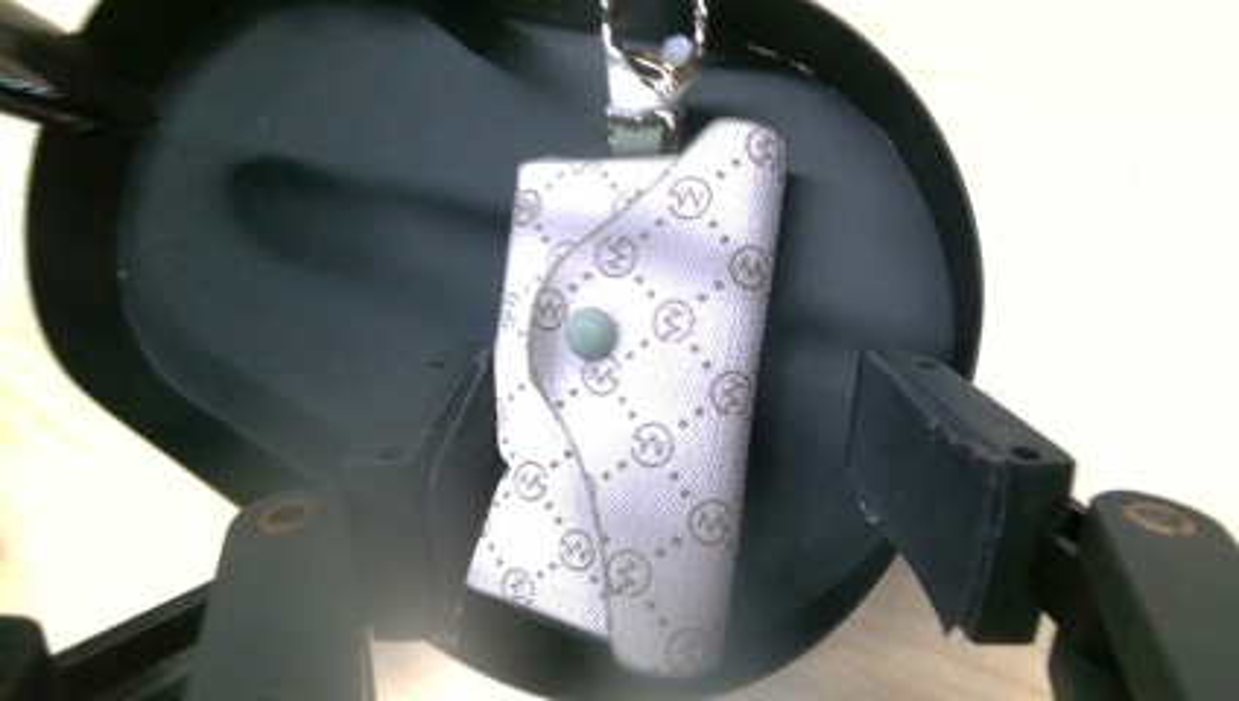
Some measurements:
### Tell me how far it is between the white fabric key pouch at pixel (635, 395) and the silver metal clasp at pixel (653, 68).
71 mm

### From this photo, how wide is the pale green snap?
11 mm

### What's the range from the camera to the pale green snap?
131 mm

